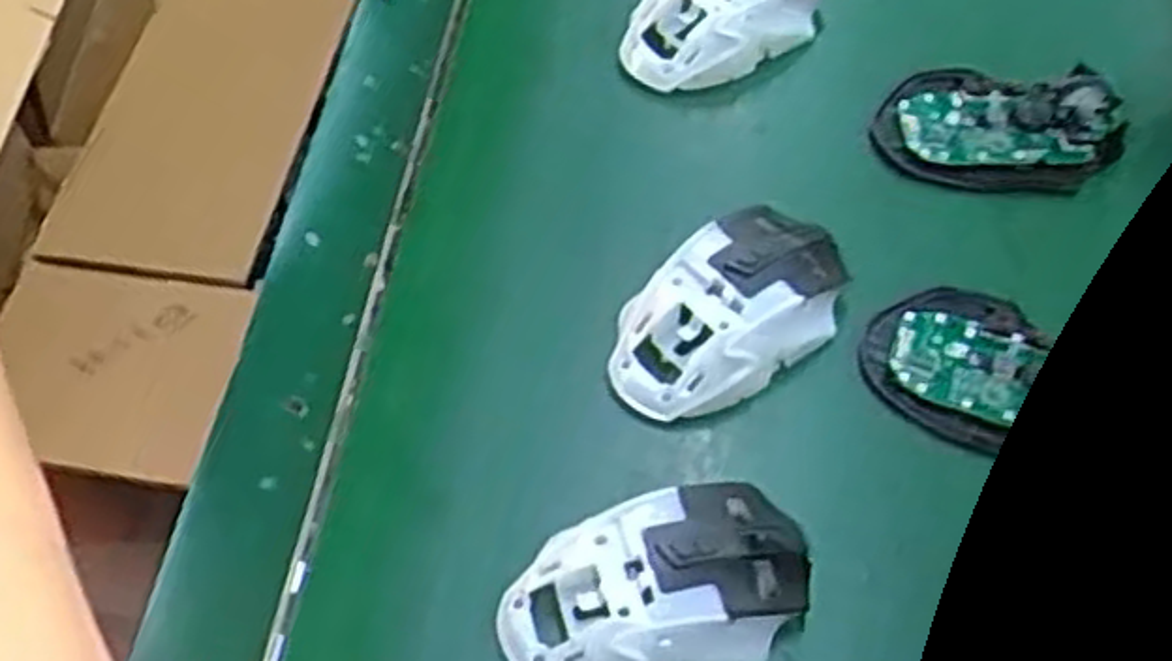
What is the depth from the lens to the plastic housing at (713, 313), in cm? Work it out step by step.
Edge pixels: (615, 393), (831, 235)
Physical size parallel to the image plane ≈ 11.3 cm
Apparent size = √((831 − 615)² + (393 − 235)²) = 268 px
Focal length ≈ 1230 px
Depth = focal length × physical size ÷ apparent size = 1230 × 11.3 ÷ 268 = 51.9 cm
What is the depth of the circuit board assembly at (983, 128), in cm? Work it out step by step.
Edge pixels: (869, 136), (1128, 127)
Physical size parallel to the image plane ≈ 12.3 cm
Apparent size = √((1128 − 869)² + (136 − 127)²) = 259 px
Depth = focal length × physical size ÷ apparent size = 1230 × 12.3 ÷ 259 = 58.4 cm
